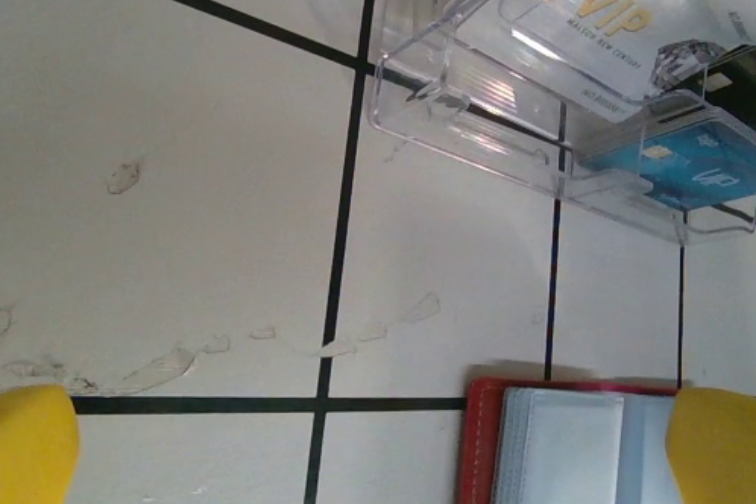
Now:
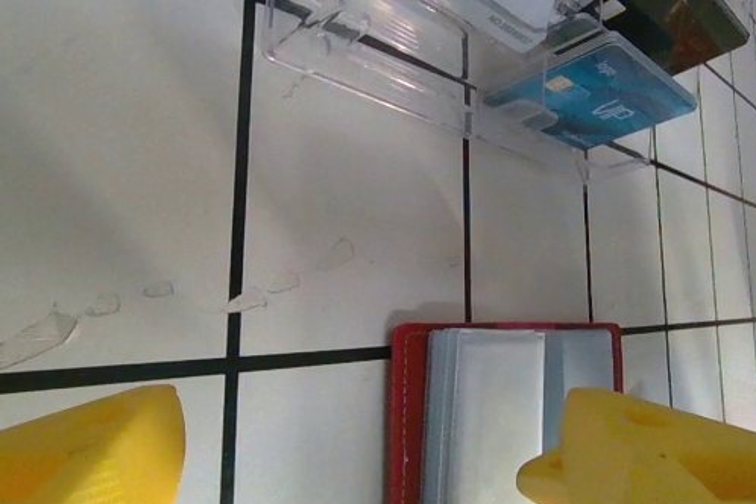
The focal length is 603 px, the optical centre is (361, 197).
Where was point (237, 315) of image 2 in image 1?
[329, 359]
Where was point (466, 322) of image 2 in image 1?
[544, 380]
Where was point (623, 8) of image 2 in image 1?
[729, 81]
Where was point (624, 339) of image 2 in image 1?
hidden
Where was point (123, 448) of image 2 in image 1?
on the gripper
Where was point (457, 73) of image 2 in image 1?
[553, 136]
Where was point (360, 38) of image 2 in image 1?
[460, 104]
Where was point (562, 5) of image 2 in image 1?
[659, 79]
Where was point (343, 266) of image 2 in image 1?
[429, 319]
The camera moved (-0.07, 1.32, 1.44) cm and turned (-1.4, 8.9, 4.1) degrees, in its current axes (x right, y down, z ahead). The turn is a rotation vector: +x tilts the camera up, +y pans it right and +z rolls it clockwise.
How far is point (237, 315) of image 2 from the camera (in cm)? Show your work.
In image 1: (329, 359)
Lens distortion: small
With the camera's turn undone = (329, 359) rotated by (1.4, -8.9, -4.1) degrees = (246, 351)
Parallax in y = 351 - 315 = 36 px
Pixels from centre = 351 - 197 = 154 px
Depth = (focal length * move down - pixels from centre * move ahead) / parallax = (603 * 1.32 - 154 * 1.44) / 36 = (795.96 - 221.76) / 36 = 574.2 / 36 = 16.0 cm
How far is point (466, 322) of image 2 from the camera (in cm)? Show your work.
In image 1: (544, 380)
Lens distortion: small
With the camera's turn undone = (544, 380) rotated by (1.4, -8.9, -4.1) degrees = (456, 348)
Parallax in y = 348 - 322 = 26 px
Pixels from centre = 348 - 197 = 151 px
Depth = (focal length * move down - pixels from centre * move ahead) / parallax = (603 * 1.32 - 151 * 1.44) / 26 = (795.96 - 217.44) / 26 = 578.52 / 26 = 22.3 cm
